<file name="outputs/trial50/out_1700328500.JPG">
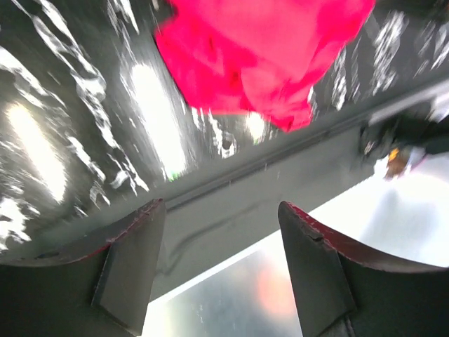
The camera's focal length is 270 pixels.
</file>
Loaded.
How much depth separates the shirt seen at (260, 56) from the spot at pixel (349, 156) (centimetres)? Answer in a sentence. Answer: The depth of the spot at pixel (349, 156) exceeds that of the shirt seen at (260, 56) by 16.1 centimetres.
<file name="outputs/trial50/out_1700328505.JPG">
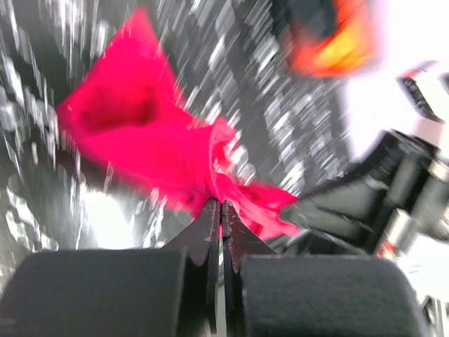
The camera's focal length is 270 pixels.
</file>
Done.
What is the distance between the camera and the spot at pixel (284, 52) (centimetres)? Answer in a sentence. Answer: The estimated depth of the spot at pixel (284, 52) from the camera is 61.0 centimetres.
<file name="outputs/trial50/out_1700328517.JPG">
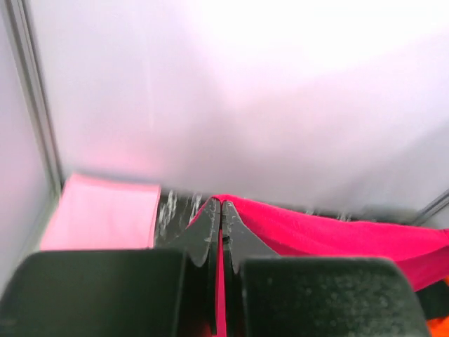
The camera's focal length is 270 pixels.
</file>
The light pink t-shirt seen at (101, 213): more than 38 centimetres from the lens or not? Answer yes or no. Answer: Yes.
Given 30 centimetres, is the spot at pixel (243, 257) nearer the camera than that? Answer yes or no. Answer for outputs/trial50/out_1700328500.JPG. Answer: No.
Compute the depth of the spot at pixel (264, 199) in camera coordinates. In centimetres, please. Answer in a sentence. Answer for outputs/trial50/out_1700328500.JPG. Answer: The spot at pixel (264, 199) is at a depth of 42.8 centimetres.
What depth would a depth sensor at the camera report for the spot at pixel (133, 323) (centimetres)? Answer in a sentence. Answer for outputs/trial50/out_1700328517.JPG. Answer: The picture puts the spot at pixel (133, 323) at a depth of 3.0 centimetres.
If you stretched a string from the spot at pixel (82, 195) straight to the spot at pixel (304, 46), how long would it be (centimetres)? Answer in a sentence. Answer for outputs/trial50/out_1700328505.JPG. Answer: The spot at pixel (82, 195) and the spot at pixel (304, 46) sit about 52.6 centimetres from each other.
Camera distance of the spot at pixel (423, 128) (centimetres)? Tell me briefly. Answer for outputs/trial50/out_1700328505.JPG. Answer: The depth of the spot at pixel (423, 128) is 20.3 centimetres.
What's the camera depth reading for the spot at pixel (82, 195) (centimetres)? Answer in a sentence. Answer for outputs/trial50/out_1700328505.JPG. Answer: The camera is separated from the spot at pixel (82, 195) by 36.7 centimetres.
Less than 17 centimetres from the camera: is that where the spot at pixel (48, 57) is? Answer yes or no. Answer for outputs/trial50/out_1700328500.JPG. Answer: No.
